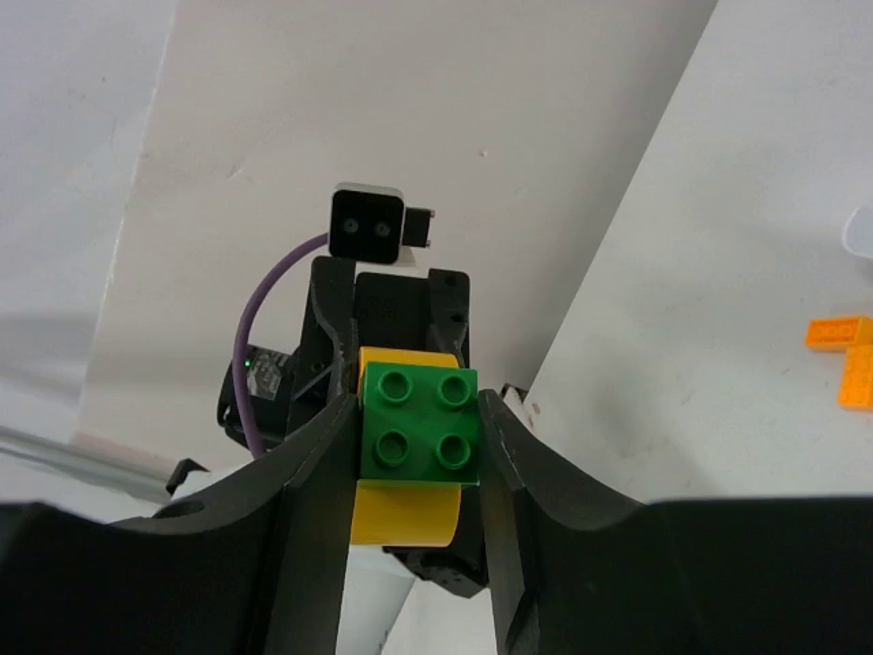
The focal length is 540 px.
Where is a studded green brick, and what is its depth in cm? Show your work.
Position in the image: (419, 433)
Edge pixels: (419, 366), (419, 481)
Apparent span = 481 - 366 = 115 px
Actual span ~ 3.0 cm
Distance from the camera = focal length * actual span / apparent span = 540 * 3.0 / 115 = 14.1 cm
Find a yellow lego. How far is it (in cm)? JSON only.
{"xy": [840, 333], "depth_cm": 27.9}
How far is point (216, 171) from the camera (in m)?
0.65
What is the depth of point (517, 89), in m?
0.65
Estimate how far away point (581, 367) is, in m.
0.58
